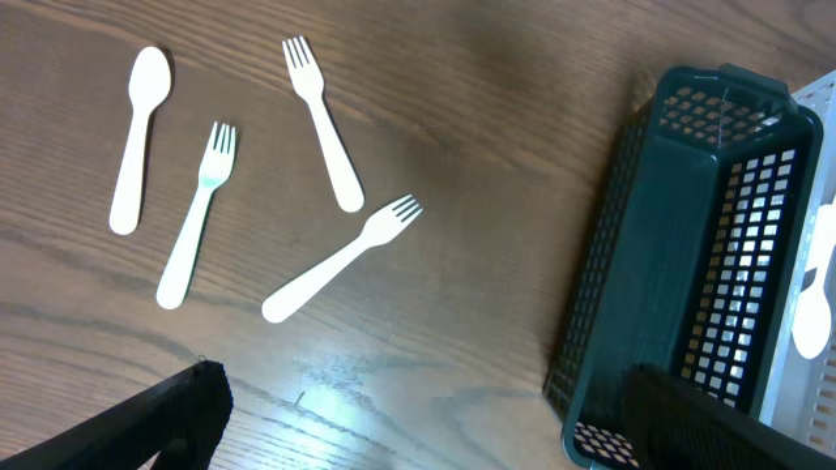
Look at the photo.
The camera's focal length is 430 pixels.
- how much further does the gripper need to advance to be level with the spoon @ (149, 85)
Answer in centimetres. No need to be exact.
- 31 centimetres
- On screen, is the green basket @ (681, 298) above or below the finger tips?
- above
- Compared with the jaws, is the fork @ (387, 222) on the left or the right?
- left
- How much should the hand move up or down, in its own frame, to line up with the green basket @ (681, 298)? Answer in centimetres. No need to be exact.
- 15 centimetres down
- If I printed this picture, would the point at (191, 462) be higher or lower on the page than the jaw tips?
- lower
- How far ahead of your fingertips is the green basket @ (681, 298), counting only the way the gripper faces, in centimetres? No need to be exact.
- 25 centimetres
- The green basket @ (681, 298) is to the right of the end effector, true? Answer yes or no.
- yes
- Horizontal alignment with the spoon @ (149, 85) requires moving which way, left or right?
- left
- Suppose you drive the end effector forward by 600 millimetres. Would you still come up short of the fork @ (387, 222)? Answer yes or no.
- no
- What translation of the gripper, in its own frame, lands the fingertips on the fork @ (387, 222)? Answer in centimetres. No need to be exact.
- 3 centimetres left / 8 centimetres down / 26 centimetres forward
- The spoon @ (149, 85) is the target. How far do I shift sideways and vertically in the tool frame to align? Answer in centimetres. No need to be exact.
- 24 centimetres left / 3 centimetres up
